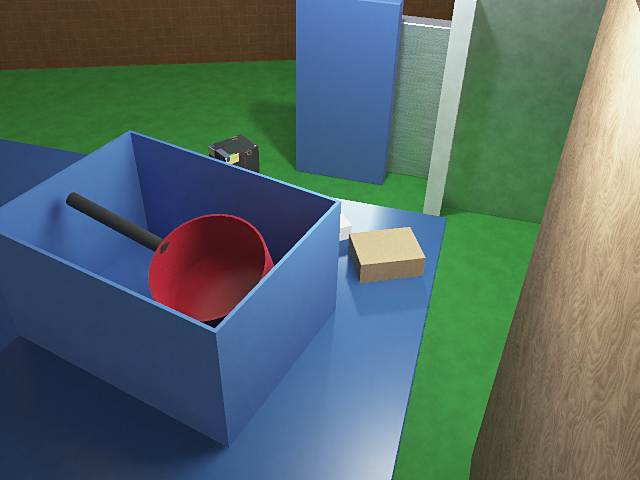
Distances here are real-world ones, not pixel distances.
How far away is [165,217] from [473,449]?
1098 mm

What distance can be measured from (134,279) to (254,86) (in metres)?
2.561

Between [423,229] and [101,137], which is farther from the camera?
[101,137]

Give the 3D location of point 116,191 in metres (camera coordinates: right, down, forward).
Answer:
(-0.344, -0.082, 1.073)

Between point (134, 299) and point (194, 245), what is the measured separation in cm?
21.7

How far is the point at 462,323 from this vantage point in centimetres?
210.1

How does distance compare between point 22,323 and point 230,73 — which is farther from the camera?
point 230,73

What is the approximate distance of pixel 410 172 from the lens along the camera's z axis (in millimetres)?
2793

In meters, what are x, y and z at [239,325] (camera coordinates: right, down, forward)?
(-0.095, 0.101, 0.752)

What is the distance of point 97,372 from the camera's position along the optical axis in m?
0.921

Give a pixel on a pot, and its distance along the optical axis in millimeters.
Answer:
(195, 260), 984 millimeters

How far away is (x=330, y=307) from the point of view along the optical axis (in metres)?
1.022

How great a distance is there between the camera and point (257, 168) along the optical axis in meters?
1.247

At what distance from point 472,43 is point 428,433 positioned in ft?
4.293

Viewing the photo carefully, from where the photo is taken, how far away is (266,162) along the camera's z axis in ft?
9.407

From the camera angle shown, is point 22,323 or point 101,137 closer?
point 22,323

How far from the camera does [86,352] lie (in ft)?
2.962

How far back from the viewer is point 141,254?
3.760 ft
